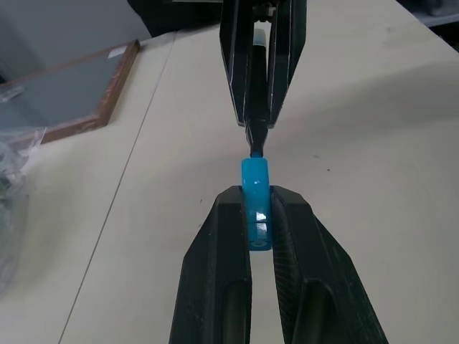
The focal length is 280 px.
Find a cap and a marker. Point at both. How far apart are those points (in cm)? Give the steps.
Cap: pixel (256, 194), depth ≈ 9.5 cm
Marker: pixel (256, 132), depth ≈ 11.3 cm
Offset across the image ≈ 2.4 cm
Depth offset = 11.3 - 9.5 = 1.8 cm
Straight-line distance = sqrt(offset across the image^2 + depth offset^2) = sqrt(2.4^2 + 1.8^2) = 3.0 cm
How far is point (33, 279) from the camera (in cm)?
24.8
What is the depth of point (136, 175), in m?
0.306
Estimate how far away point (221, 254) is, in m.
0.063
